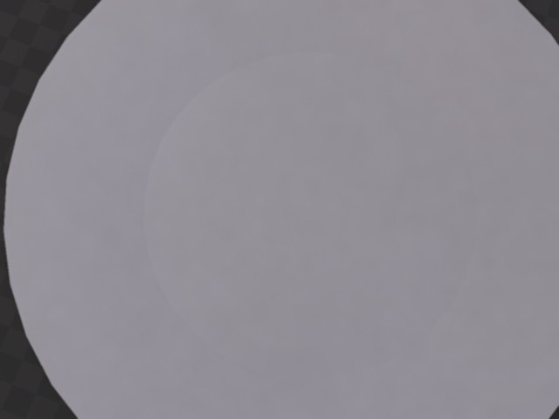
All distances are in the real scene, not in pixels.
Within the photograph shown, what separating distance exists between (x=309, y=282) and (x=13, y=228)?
0.348 feet

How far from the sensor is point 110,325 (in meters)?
0.26

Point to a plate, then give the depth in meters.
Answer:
(293, 211), 0.279 meters

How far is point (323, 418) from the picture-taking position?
0.858 feet

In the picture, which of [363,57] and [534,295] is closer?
[534,295]

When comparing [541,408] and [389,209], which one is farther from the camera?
[389,209]

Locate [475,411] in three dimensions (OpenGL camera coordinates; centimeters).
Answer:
(6.7, -6.9, -25.7)

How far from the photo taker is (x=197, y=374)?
26.5cm

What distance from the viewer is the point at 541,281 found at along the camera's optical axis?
0.874 feet

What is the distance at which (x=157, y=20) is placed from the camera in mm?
281

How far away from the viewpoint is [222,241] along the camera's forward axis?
0.909 feet

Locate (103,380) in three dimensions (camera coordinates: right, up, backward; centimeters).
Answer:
(-6.0, -5.8, -25.7)

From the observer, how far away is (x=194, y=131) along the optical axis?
284 mm

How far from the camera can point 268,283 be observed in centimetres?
27.4

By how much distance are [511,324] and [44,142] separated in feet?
0.58

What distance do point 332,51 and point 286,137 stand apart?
3.8cm

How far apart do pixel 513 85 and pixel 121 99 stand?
0.14 metres
